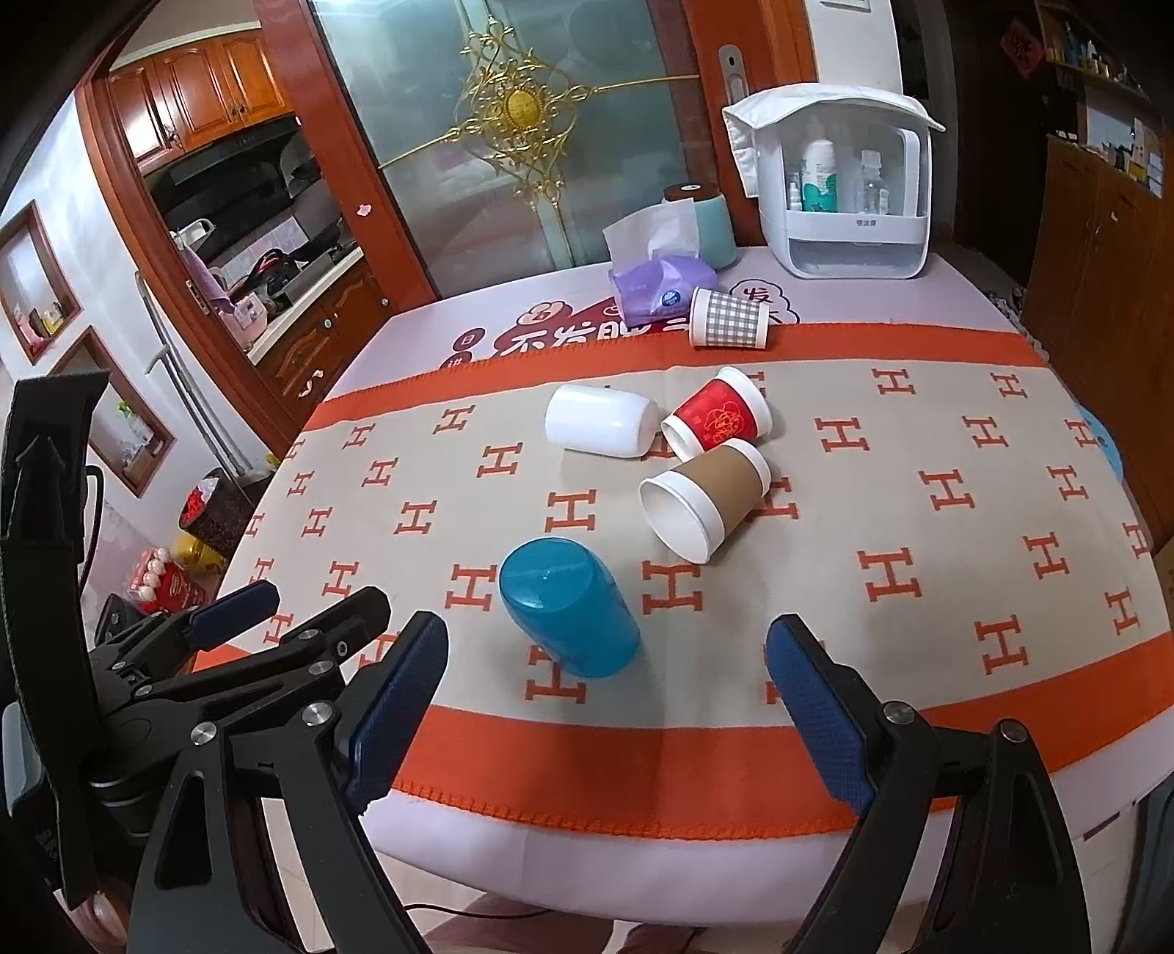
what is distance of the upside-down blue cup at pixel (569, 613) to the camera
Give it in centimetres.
24.4 centimetres.
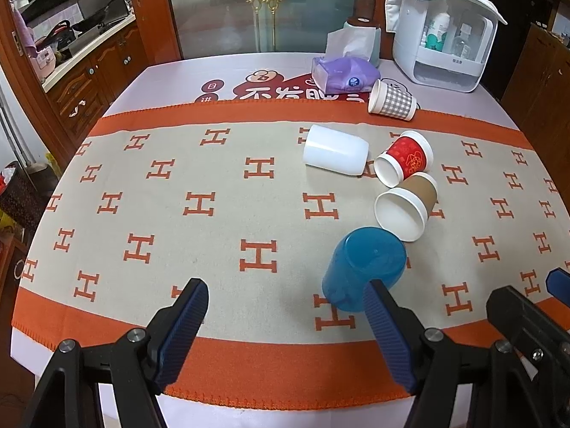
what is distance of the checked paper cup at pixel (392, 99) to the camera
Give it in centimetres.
45.8 centimetres.
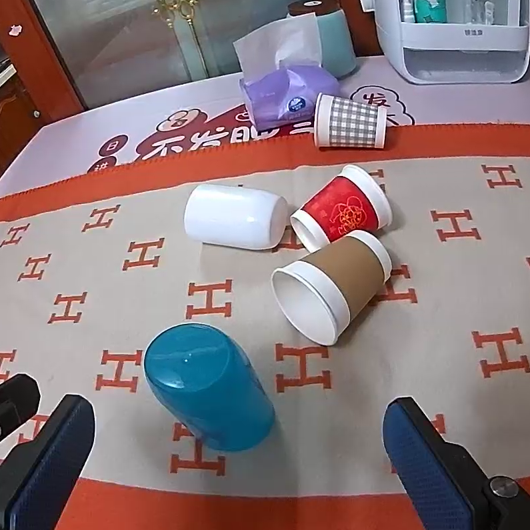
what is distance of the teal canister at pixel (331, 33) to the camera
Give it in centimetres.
56.9 centimetres.
